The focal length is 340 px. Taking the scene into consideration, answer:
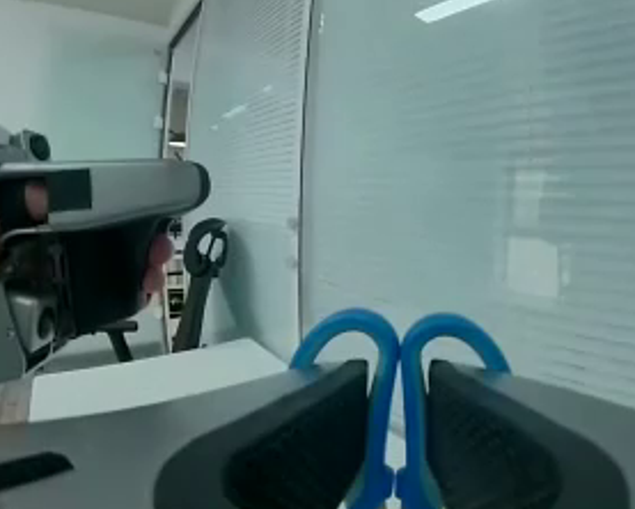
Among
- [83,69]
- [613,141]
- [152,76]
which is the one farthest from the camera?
[152,76]

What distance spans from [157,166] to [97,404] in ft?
2.443

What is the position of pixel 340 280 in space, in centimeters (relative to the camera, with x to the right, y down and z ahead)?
(4.7, 5.6, 73.8)

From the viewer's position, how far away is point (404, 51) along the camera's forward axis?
0.537 m

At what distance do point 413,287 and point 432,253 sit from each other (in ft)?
0.236

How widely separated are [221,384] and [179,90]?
208.9 cm

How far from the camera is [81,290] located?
181 mm

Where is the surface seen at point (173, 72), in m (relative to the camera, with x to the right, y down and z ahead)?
(-1.029, -1.192, 2.156)

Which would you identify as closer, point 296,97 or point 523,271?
point 523,271

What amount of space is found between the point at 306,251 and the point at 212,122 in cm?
78.1

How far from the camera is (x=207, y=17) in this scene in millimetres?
1408

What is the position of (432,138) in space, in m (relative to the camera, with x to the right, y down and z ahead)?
(0.182, -0.186, 0.518)

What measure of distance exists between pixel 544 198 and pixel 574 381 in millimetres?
252

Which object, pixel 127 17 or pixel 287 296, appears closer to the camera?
pixel 287 296

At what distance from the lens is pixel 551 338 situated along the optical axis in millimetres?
397

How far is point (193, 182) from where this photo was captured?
0.570 ft

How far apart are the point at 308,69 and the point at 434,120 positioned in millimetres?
394

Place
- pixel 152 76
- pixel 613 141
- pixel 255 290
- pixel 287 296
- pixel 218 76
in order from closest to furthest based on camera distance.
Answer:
pixel 613 141 < pixel 287 296 < pixel 255 290 < pixel 218 76 < pixel 152 76

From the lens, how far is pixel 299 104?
77.4 centimetres

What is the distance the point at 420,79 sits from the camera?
51.8cm

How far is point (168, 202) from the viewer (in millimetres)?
168

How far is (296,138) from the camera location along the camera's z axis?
0.789 metres

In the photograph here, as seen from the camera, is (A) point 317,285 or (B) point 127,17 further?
(B) point 127,17
